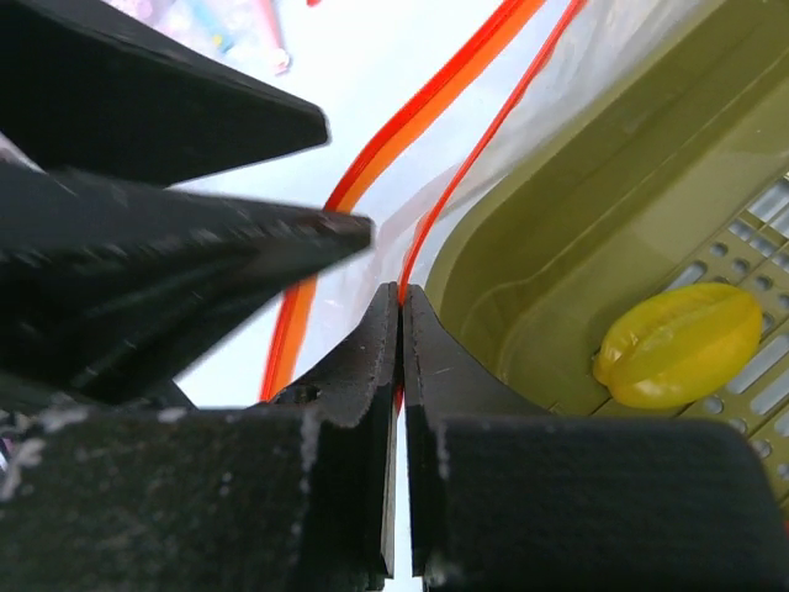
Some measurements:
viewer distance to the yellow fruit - 0.24m
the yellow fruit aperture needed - 0.06m
